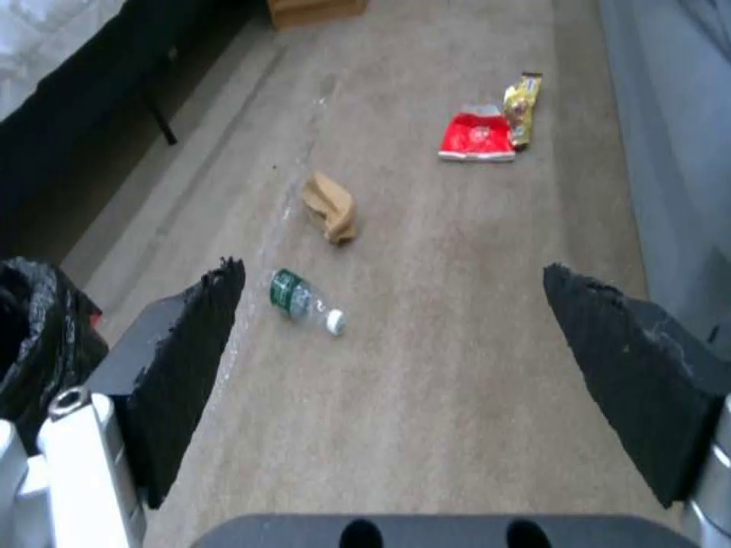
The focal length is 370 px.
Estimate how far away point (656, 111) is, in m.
0.503
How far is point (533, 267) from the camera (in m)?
0.660
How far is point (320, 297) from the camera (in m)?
0.739
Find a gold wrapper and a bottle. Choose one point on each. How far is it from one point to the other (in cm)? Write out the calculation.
Gold wrapper: pixel (521, 96), depth ≈ 89.8 cm
Bottle: pixel (293, 294), depth ≈ 67.8 cm
Gap across the image ≈ 62.3 cm
Depth gap = 89.8 − 67.8 = 22.0 cm
Distance = √(gap across the image² + depth gap²) = √(62.3² + 22.0²) = 66.1 cm
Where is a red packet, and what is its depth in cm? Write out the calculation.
Position in the image: (478, 134)
Edges: (445, 132), (510, 132)
Size in pixels = 510 − 445 = 65 px
Actual size ≈ 14.3 cm
Distance = focal length × actual size ÷ size in pixels = 370 × 14.3 ÷ 65 = 81.4 cm
